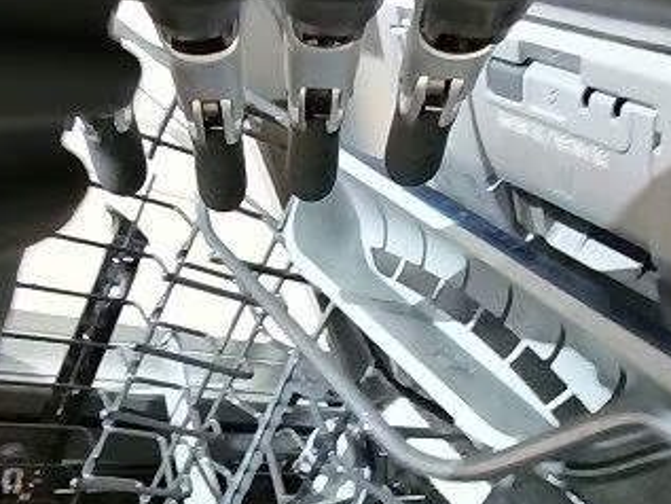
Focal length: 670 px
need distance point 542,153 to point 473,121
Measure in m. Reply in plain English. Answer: The real-world distance between point 542,153 and point 473,121 is approximately 0.034 meters.
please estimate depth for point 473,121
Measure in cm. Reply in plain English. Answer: From the viewpoint of this photo, point 473,121 is 26.8 centimeters away.
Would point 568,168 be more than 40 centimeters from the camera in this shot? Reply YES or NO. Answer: NO
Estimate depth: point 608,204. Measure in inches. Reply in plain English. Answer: Point 608,204 sits 9.1 inches from the camera.
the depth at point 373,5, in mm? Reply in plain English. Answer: Relative to the camera, point 373,5 sits at a depth of 126 millimeters.
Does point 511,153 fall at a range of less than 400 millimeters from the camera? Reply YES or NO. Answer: YES
